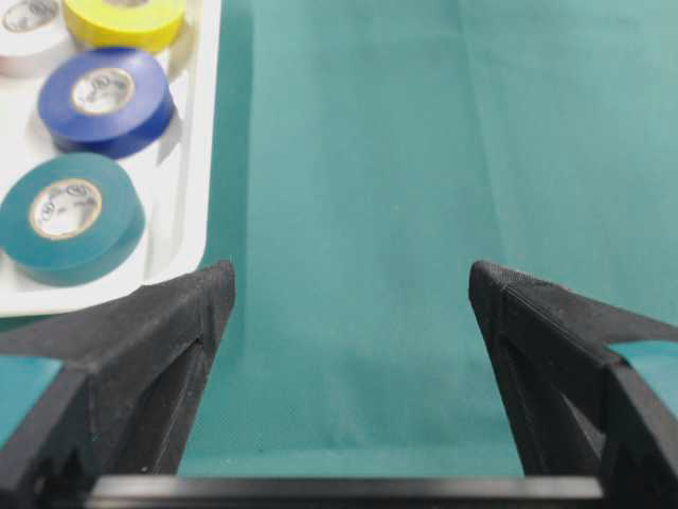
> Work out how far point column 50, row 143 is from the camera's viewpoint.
39.7 centimeters
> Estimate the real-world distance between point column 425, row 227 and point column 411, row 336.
6.3 centimeters
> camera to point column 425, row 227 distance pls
35.3 centimeters
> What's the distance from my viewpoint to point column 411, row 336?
32.1 centimeters
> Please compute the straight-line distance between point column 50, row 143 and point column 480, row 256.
25.6 centimeters
